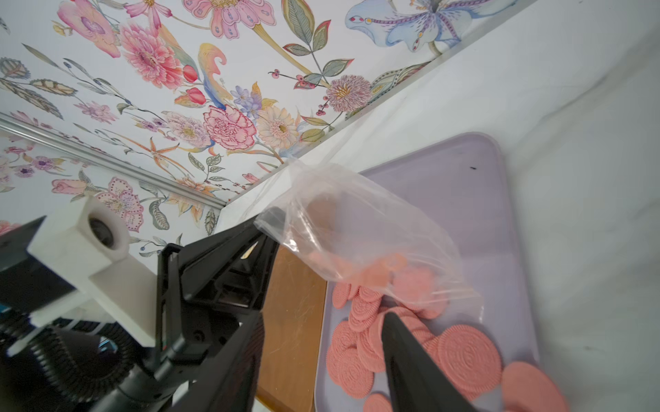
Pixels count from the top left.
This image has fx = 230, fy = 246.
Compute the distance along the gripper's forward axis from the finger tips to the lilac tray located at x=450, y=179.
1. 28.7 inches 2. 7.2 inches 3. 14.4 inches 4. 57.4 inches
2. 7.2 inches
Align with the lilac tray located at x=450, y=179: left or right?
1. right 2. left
1. right
